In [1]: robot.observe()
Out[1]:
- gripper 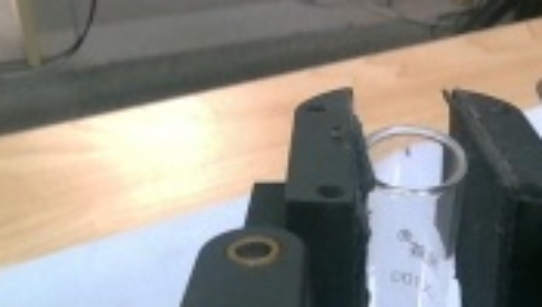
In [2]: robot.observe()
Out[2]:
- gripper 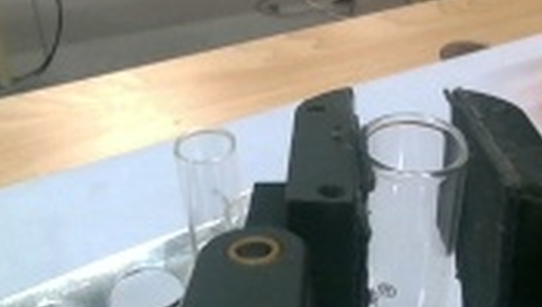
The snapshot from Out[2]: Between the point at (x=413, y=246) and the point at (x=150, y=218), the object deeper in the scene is the point at (x=150, y=218).
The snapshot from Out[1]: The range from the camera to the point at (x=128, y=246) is 27.1cm.
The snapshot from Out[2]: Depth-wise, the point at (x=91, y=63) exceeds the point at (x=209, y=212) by 147.6cm.
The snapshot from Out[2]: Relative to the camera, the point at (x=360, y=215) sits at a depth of 8.6cm.
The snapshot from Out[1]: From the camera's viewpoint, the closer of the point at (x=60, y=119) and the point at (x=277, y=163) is the point at (x=277, y=163).
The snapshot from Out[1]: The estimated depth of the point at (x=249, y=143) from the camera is 35.3cm.
